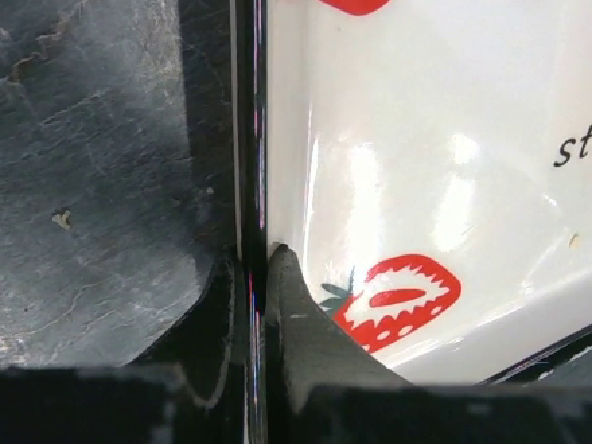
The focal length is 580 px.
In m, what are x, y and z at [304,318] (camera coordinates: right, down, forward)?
(0.001, 0.016, 0.100)

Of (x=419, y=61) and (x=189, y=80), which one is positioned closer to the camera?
(x=189, y=80)

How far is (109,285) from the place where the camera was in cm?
14.0

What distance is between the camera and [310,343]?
0.088m

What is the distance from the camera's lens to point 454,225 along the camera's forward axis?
0.641 feet

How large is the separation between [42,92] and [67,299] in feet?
0.173

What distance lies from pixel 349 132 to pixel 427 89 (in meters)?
0.024

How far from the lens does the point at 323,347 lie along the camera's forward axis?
3.41 inches

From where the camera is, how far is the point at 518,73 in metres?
0.166

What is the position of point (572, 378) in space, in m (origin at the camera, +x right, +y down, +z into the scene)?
(0.164, 0.093, 0.358)

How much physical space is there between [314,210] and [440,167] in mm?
43

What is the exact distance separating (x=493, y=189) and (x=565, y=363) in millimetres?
189

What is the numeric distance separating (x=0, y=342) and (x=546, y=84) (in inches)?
6.48

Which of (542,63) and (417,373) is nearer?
(542,63)

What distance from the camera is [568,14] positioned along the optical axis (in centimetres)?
16.1

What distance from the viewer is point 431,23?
0.138 meters

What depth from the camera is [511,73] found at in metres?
0.164

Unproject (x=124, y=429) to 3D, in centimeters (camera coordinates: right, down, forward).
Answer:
(-1.0, 1.1, 3.2)

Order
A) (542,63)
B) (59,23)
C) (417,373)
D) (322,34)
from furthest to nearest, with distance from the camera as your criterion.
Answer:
(417,373)
(542,63)
(322,34)
(59,23)

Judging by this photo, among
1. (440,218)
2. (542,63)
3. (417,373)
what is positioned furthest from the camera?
(417,373)

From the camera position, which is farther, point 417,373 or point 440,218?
point 417,373

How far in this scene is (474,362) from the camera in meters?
0.268
